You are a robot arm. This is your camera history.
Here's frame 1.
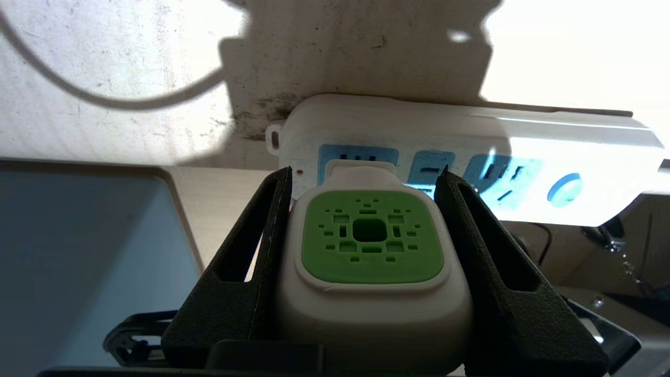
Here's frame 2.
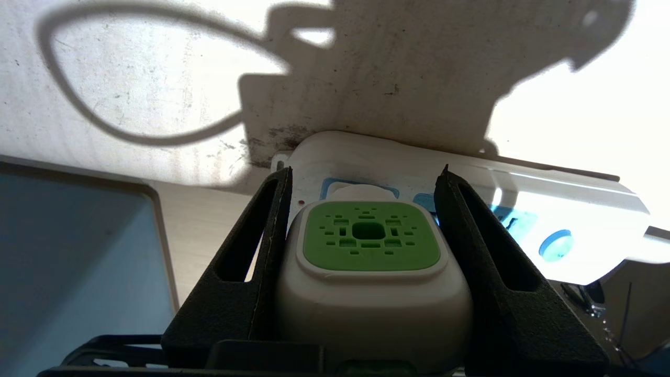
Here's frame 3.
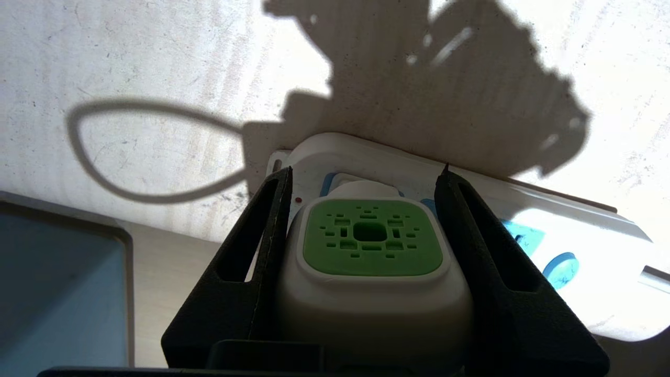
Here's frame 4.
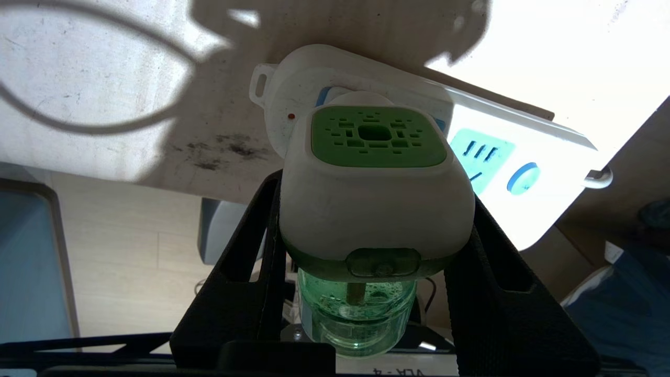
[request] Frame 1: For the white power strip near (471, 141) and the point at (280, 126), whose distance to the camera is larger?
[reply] the point at (280, 126)
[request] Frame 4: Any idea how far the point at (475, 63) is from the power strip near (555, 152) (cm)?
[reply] 7.2 cm
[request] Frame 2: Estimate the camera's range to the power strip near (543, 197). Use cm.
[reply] 14.5 cm
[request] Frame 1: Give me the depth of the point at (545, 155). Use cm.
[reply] 14.4 cm
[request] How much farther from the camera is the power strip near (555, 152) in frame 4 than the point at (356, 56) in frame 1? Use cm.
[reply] 5.3 cm
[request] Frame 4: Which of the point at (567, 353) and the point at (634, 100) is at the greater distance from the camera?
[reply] the point at (634, 100)
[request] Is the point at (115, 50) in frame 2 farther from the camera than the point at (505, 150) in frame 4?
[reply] no
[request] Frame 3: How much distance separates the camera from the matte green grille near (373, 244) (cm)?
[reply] 8.5 cm
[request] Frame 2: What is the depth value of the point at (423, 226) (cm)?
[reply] 8.9 cm
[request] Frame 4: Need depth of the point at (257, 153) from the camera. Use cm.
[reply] 19.7 cm
